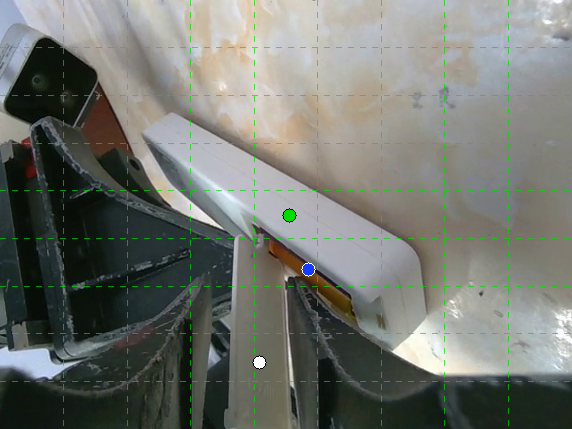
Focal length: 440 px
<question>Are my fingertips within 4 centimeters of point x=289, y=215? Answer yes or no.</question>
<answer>Yes</answer>
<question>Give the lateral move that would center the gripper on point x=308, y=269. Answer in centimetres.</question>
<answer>Best guess: 2 centimeters to the right.</answer>
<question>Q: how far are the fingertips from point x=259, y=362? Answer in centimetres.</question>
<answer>The fingertips are 3 centimeters from point x=259, y=362.</answer>
